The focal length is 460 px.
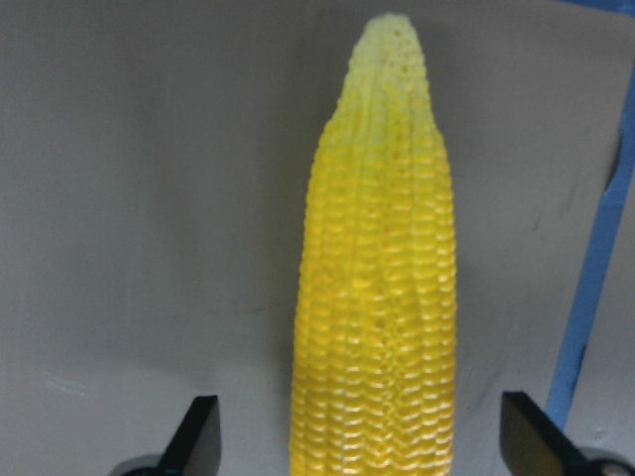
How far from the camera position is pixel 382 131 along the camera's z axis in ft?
0.394

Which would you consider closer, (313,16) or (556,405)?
(313,16)

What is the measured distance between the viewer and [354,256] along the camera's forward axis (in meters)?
0.122

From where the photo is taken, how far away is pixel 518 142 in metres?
0.157

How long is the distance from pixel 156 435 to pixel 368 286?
0.105 m

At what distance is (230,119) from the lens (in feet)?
0.488

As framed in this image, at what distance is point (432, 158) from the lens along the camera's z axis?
0.121m

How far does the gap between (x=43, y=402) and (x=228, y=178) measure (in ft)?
0.340

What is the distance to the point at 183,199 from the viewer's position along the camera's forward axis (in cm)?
15.2

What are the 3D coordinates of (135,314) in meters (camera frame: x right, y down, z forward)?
(-0.064, 0.027, 0.158)

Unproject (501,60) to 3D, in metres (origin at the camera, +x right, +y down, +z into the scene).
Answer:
(0.059, -0.058, 0.152)

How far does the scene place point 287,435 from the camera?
0.171 meters

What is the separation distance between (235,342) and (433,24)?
4.97 inches

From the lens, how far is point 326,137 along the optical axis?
13.0 centimetres

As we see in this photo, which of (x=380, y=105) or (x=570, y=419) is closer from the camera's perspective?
(x=380, y=105)

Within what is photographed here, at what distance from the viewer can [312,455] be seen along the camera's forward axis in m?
0.130

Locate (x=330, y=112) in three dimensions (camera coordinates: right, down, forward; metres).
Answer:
(0.003, -0.041, 0.151)

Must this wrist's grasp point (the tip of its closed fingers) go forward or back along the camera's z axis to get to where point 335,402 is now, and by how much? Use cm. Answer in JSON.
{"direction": "back", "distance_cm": 3.6}

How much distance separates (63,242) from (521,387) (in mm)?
172

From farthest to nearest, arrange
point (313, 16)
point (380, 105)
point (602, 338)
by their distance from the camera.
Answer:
point (602, 338) > point (313, 16) > point (380, 105)

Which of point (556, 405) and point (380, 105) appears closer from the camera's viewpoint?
point (380, 105)

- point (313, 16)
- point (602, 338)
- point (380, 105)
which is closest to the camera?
point (380, 105)

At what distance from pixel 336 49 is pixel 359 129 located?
0.041 metres

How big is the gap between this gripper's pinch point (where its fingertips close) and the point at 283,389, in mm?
27

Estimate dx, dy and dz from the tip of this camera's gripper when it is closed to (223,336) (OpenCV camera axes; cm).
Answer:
(-4.6, -2.3, 0.2)

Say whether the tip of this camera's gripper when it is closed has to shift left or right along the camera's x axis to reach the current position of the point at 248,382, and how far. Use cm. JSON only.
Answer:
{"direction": "left", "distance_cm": 3.8}

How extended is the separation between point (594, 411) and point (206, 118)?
0.182 m
